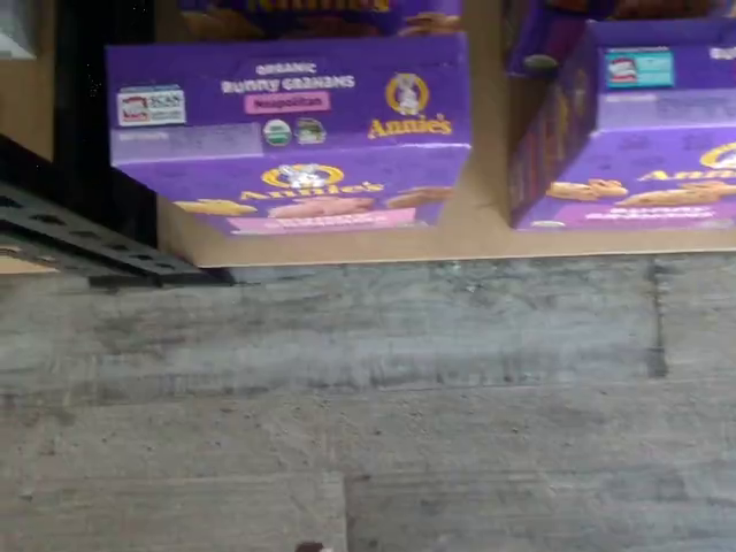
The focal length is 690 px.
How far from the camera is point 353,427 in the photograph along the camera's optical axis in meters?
0.514

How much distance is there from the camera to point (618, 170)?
30.9 cm

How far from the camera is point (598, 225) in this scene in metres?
0.431

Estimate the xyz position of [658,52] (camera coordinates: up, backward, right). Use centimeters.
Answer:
(8.8, -26.1, 10.5)

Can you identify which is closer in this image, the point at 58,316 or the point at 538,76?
the point at 538,76

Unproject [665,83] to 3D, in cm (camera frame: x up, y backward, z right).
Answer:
(7.6, -26.0, 10.7)

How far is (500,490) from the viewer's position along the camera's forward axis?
50.4 centimetres

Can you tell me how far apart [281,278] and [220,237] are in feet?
0.266

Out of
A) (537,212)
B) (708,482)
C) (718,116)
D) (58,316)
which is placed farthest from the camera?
(58,316)

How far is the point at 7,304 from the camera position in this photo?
53.5 cm

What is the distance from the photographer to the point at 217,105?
0.858ft

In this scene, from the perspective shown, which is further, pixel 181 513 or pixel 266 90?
pixel 181 513

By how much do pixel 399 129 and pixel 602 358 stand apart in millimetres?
318

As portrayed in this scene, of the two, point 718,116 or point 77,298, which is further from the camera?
point 77,298

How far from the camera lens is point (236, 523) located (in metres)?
0.510

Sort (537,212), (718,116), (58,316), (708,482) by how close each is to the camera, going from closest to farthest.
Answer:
(718,116)
(537,212)
(708,482)
(58,316)

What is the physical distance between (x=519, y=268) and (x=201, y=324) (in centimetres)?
24.5

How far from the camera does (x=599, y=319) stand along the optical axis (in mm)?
518

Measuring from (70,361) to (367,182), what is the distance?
33.2cm

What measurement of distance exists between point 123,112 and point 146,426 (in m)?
0.318

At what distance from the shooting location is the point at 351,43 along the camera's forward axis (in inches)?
10.37

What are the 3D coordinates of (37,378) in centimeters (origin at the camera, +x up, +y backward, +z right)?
(-6.8, -52.7, -25.7)

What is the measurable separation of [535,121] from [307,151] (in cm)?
16.1
